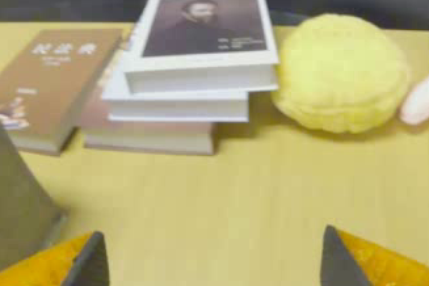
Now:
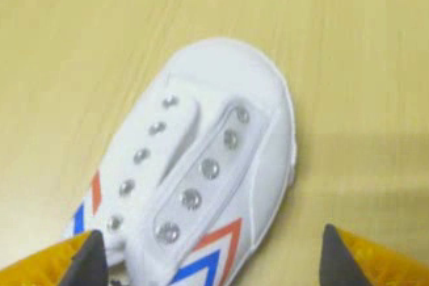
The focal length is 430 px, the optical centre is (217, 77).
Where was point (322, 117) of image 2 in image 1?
out of view
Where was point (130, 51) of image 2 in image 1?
out of view
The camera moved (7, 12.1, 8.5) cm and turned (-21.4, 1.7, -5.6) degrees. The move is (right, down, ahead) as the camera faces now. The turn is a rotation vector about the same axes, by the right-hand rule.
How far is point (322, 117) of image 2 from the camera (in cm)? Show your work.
In image 1: out of view, so can't triangulate
Estimated depth ~ 26.1 cm
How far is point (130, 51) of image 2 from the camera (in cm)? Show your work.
In image 1: out of view, so can't triangulate
Estimated depth ~ 29.8 cm
